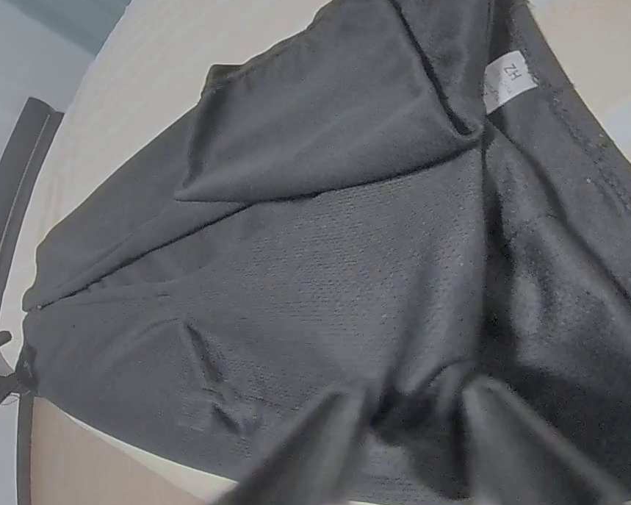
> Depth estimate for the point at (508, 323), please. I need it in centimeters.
around 9.9cm
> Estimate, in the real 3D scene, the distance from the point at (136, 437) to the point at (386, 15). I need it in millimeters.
around 297mm
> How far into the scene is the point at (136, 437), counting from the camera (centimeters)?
around 25.0cm
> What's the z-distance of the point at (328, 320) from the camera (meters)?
around 0.152m
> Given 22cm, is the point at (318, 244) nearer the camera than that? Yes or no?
yes
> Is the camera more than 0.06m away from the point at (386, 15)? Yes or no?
yes
